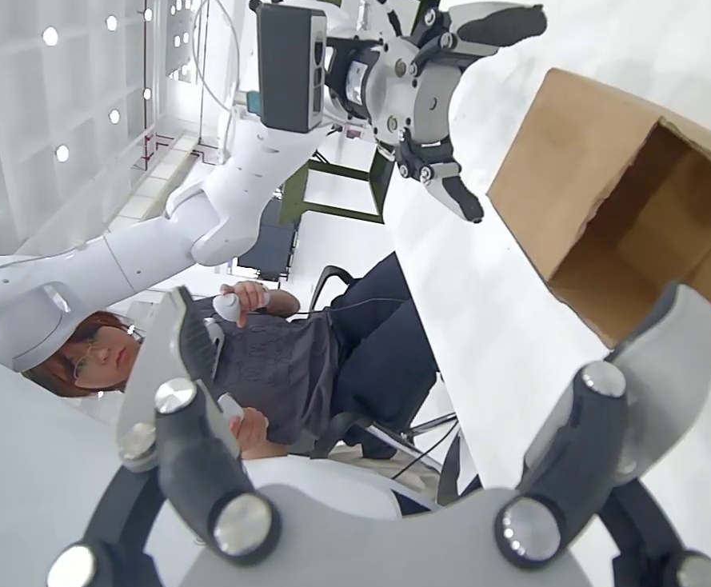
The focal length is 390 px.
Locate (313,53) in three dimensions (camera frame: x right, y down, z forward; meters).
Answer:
(-0.025, -0.136, 0.205)

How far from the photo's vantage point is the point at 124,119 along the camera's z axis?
5.994m

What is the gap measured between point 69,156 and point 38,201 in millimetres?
741

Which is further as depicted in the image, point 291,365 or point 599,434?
point 291,365

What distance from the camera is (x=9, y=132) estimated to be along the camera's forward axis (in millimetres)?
4210

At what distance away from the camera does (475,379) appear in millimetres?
373

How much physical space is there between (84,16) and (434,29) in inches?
259.27

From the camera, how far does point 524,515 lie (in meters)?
0.056

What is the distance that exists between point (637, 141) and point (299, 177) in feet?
3.206

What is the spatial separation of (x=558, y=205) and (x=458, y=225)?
27.2 centimetres

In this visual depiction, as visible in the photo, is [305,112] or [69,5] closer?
[305,112]

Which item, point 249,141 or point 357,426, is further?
point 357,426

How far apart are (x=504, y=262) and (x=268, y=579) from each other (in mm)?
328

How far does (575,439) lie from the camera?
65mm

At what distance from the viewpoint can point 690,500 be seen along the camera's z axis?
166mm

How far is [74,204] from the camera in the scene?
17.487 feet

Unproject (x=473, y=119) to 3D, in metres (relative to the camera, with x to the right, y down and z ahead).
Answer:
(0.133, -0.201, 0.404)

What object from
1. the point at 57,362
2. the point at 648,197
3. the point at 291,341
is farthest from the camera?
the point at 291,341

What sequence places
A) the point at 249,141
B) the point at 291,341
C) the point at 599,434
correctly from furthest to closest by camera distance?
the point at 291,341, the point at 249,141, the point at 599,434

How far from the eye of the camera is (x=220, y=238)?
1.551 ft

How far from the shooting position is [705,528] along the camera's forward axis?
0.158 meters

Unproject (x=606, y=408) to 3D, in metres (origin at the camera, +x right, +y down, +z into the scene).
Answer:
(0.047, 0.022, 0.067)

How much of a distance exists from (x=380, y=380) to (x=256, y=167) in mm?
522
